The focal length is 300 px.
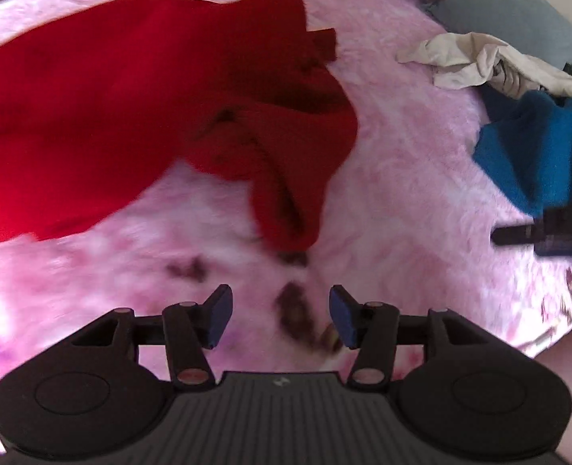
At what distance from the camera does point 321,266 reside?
21.5cm

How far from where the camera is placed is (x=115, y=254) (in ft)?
0.570

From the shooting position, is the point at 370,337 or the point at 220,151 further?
the point at 220,151

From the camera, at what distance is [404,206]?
0.262 metres

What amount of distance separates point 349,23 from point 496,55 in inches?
11.23

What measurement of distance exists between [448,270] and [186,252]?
0.230 m

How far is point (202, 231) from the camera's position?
0.648 ft

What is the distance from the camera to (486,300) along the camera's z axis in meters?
0.260

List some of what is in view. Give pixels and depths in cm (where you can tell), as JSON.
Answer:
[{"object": "grey pillow", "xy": [520, 15]}, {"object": "red knit garment", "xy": [127, 103]}, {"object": "blue garment", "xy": [548, 143]}, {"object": "pink fleece blanket", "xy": [407, 171], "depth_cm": 28.0}]

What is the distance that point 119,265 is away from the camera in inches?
6.78

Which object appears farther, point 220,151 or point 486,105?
point 486,105

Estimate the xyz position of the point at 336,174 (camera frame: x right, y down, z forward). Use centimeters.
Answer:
(4.3, -4.9, 25.1)

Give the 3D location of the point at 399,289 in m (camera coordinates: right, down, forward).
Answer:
(0.092, 0.047, 0.229)

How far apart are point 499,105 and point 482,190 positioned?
0.246m

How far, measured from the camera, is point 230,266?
0.196m

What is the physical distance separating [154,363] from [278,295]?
0.095 metres

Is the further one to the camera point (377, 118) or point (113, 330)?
point (377, 118)

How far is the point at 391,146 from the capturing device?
0.285m
